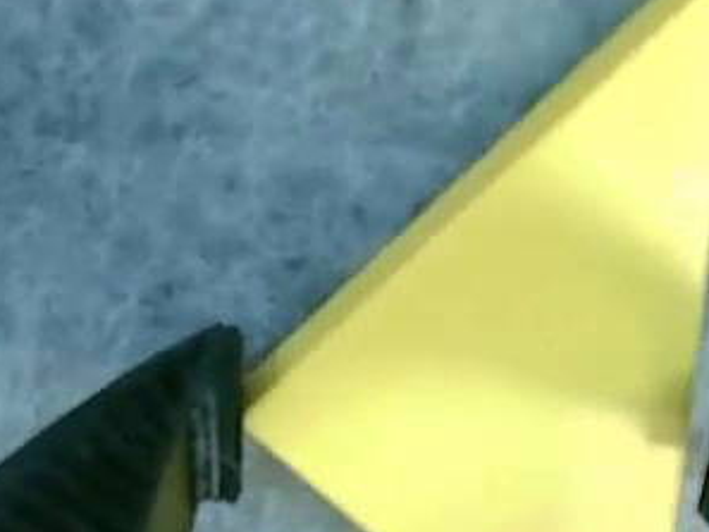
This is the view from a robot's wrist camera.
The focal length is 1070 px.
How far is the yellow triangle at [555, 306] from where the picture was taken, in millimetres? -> The yellow triangle at [555, 306] sits about 115 millimetres away.
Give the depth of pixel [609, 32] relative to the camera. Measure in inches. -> I'd say 4.4 inches.
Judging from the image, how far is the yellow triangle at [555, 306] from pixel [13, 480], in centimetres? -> About 5.6 centimetres apart.
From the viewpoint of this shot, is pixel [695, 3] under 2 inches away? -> No.
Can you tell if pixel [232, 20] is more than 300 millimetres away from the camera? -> No.
